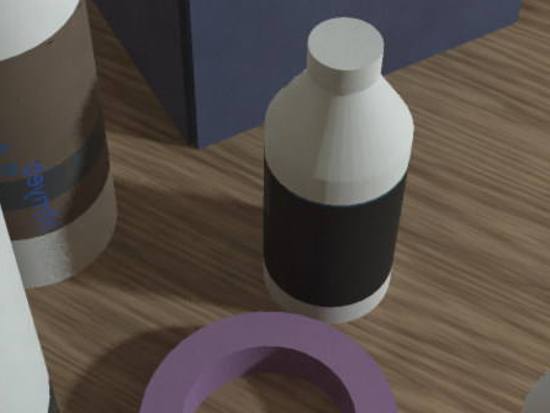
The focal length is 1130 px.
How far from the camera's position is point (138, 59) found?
0.642 meters

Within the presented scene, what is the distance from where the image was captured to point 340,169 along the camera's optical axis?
45.9 centimetres

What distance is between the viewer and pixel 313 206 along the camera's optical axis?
0.477 m

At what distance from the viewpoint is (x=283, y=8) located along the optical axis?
565 millimetres

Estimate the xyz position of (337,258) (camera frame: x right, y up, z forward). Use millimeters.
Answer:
(28, -23, 504)

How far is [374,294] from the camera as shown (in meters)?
0.542

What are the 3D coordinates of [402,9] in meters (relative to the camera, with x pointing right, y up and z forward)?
(0.070, 0.108, 0.615)

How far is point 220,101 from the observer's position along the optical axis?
59.4 centimetres

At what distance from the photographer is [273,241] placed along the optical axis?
1.706ft

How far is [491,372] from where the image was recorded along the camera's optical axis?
53.2 cm

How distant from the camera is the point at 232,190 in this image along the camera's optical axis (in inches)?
23.52
